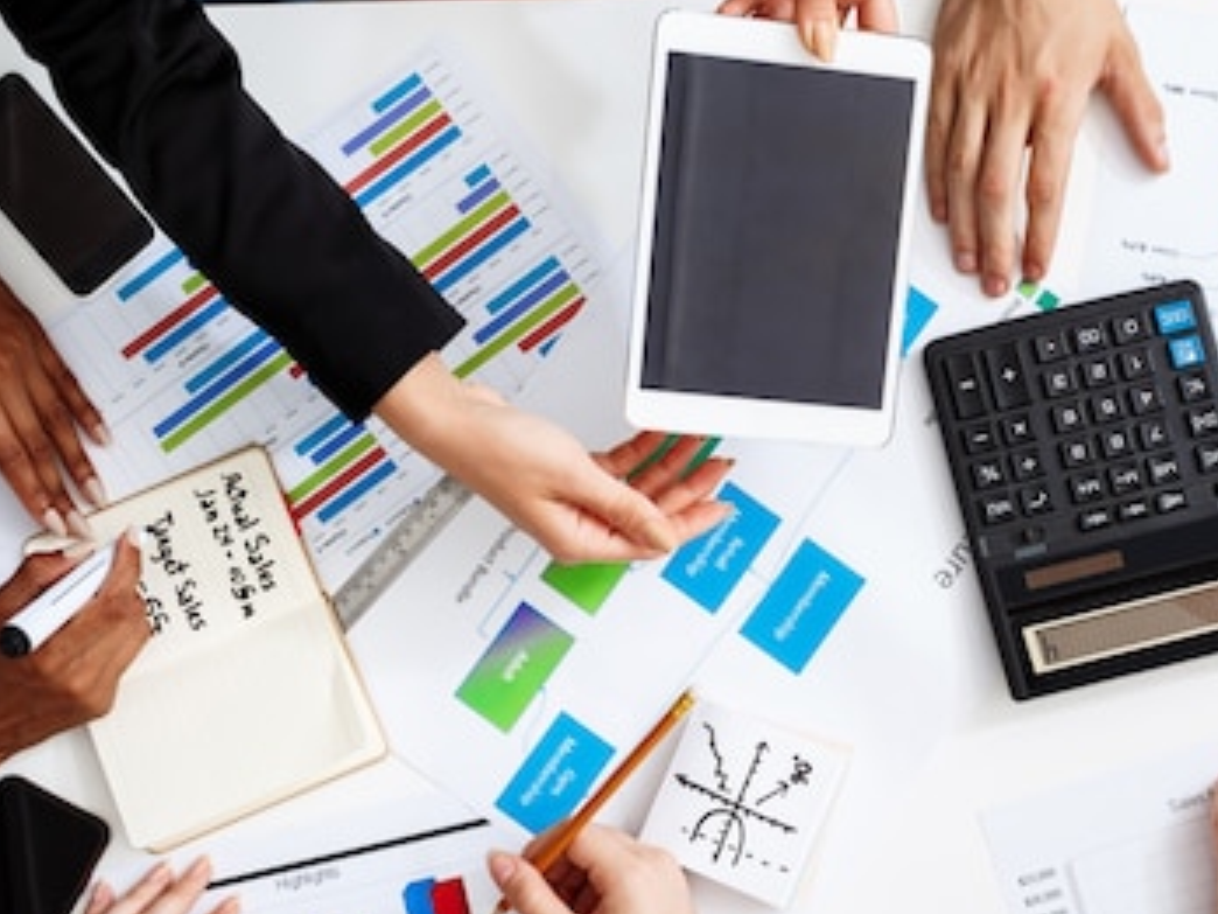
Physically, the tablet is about 8.0 in in length.
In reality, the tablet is 5.1 in wide.
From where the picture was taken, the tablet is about 45.2 in away.
